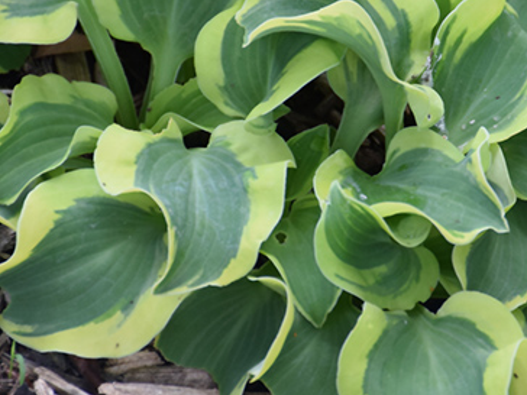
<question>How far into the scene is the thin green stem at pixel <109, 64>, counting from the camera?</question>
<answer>20.0 in</answer>
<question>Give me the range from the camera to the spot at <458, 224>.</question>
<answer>17.3 in</answer>
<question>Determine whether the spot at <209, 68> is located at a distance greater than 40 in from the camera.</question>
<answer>No</answer>
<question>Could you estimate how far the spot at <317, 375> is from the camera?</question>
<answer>18.4 in</answer>
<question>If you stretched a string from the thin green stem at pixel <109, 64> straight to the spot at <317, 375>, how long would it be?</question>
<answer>6.0 in</answer>
